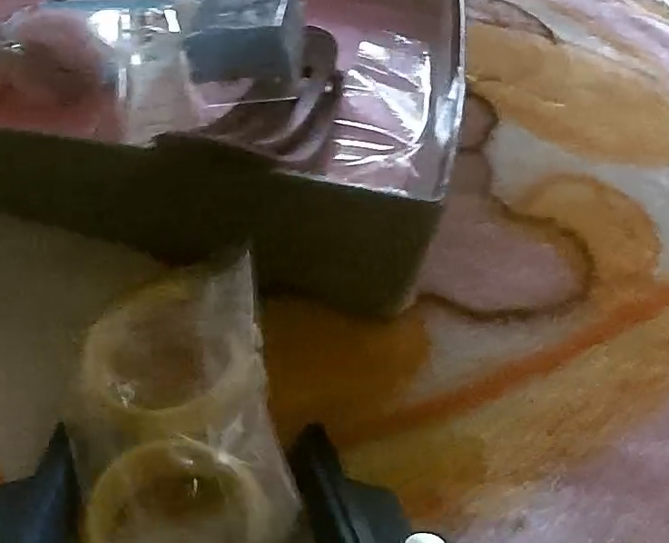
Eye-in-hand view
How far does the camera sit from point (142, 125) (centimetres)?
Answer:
~15.3 centimeters
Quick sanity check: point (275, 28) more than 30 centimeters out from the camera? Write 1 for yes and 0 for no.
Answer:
0
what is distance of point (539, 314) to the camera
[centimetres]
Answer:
~15.6 centimeters
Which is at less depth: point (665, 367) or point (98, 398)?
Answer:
point (98, 398)
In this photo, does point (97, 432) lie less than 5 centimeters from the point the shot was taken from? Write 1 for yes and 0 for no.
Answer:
0
